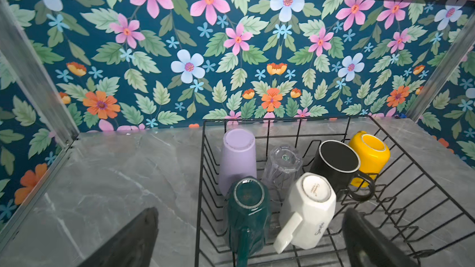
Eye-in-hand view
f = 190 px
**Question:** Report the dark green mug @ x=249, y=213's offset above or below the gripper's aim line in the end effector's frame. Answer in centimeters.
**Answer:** 15.2 cm down

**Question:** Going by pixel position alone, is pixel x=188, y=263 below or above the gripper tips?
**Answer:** below

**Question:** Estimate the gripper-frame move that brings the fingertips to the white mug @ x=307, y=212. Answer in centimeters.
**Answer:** 8.9 cm right, 17.0 cm down, 13.1 cm forward

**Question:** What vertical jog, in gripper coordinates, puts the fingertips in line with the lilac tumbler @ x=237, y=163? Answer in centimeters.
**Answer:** 14.2 cm down

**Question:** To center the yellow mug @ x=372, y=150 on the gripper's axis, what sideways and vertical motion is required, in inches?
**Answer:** 10.2 in right, 6.1 in down

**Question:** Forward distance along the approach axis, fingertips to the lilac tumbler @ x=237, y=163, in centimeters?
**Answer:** around 20.5 cm

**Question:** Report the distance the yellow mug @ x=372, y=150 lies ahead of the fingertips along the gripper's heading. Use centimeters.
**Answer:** around 25.3 cm

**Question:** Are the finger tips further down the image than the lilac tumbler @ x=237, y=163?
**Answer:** yes

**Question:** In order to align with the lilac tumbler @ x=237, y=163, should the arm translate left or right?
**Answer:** left

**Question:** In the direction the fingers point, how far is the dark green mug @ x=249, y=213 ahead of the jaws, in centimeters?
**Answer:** around 11.7 cm

